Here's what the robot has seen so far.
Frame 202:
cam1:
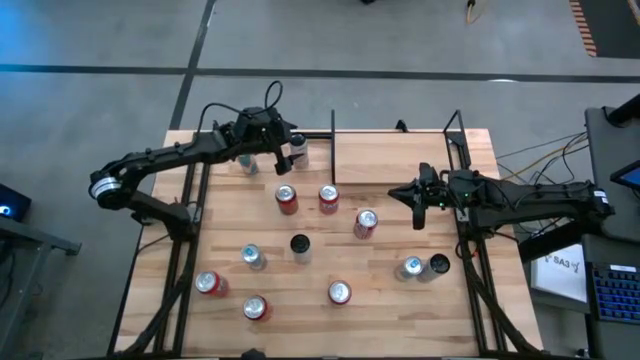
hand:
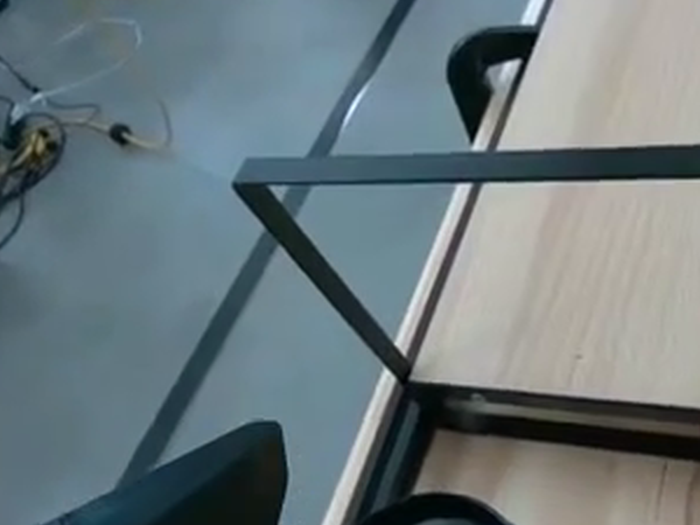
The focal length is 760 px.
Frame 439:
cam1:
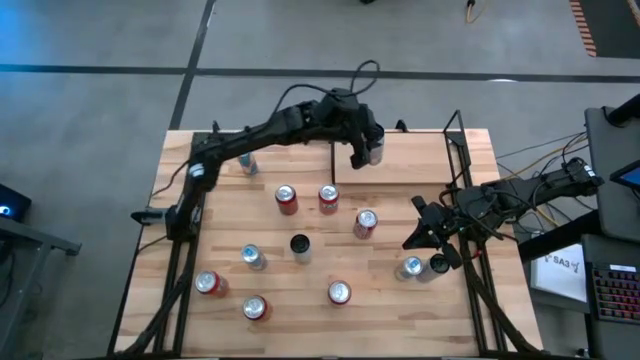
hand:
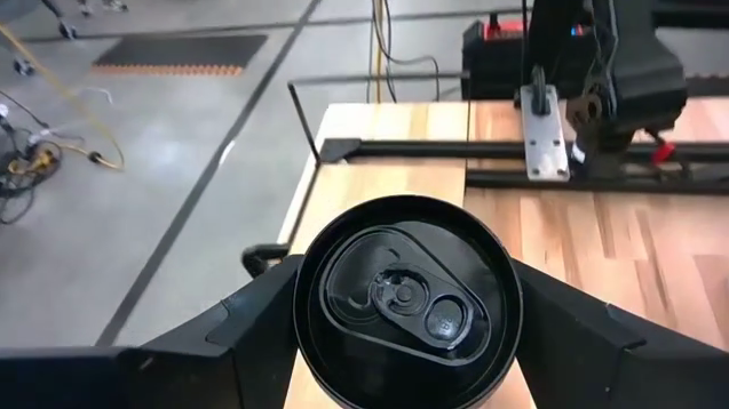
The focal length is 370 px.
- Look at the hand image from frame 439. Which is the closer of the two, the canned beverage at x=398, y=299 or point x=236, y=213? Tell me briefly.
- Looks like the canned beverage at x=398, y=299.
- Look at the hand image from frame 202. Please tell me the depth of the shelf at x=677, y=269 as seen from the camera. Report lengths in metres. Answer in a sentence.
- It's roughly 0.3 m from the lens.
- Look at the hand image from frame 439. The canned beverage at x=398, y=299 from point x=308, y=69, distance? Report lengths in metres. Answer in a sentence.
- It's about 2.5 m.
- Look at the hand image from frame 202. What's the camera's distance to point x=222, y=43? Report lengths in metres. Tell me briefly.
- About 2.8 m.
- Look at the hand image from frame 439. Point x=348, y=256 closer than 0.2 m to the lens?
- Yep.
